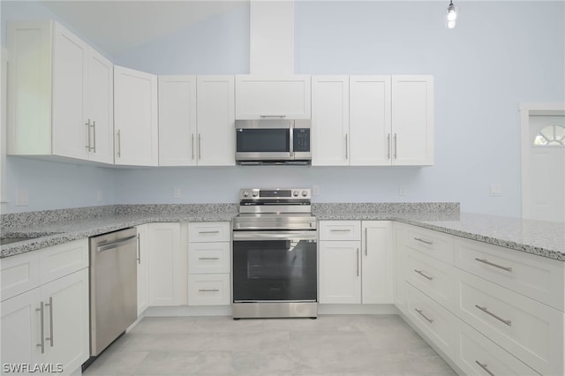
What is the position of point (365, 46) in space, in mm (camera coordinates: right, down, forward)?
(944, -1620, 3412)

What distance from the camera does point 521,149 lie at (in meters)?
3.37

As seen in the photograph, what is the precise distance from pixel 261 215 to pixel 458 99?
2588 millimetres

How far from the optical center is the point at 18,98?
203 centimetres

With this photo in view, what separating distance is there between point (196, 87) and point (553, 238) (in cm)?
303

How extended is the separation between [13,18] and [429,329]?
3.73 metres

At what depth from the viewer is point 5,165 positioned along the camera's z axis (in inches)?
81.6

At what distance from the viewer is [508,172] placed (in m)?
3.39

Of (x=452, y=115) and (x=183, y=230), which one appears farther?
(x=452, y=115)

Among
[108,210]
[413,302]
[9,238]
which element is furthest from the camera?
[108,210]

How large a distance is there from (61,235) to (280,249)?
66.4 inches

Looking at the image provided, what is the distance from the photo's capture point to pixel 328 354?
7.11 feet

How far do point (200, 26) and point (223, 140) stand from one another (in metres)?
1.42

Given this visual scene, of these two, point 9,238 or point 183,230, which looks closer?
point 9,238

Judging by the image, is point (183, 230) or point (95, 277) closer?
point (95, 277)

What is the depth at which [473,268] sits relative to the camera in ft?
5.46

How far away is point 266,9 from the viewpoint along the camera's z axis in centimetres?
330

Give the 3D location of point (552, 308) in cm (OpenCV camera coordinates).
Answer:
(106, 47, 117)

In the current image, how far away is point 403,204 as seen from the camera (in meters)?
3.40

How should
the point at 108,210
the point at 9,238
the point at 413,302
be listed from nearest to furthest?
the point at 9,238, the point at 413,302, the point at 108,210

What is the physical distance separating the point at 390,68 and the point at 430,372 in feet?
9.74

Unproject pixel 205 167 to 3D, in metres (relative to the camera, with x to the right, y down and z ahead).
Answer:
(-0.85, -0.23, 3.29)

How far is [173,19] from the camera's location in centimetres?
329
